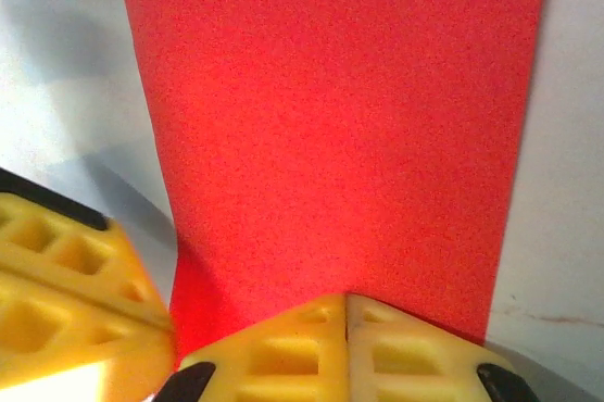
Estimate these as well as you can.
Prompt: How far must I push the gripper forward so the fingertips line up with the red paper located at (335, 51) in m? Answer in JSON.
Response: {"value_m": 0.007}

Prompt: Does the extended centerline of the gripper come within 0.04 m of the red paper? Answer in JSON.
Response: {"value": false}

